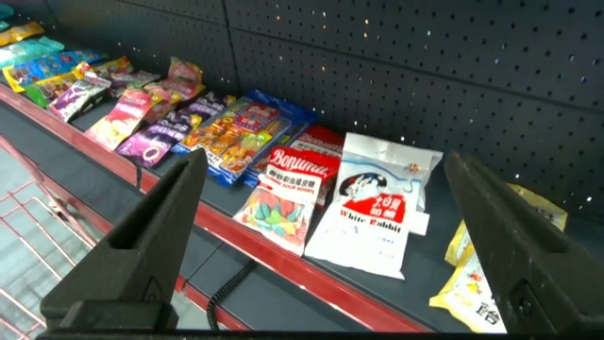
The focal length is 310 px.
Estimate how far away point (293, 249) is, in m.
0.439
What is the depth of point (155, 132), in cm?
62.9
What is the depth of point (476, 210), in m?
0.105
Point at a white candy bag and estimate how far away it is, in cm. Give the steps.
Location: (374, 213)
Edge pixels: (334, 195), (427, 217)
Size in the image = sqrt((427 - 334)^2 + (217 - 195)^2) = 96 px
True size ≈ 13.8 cm
Distance = focal length * true size / size in the image = 310 * 13.8 / 96 = 44.6 cm
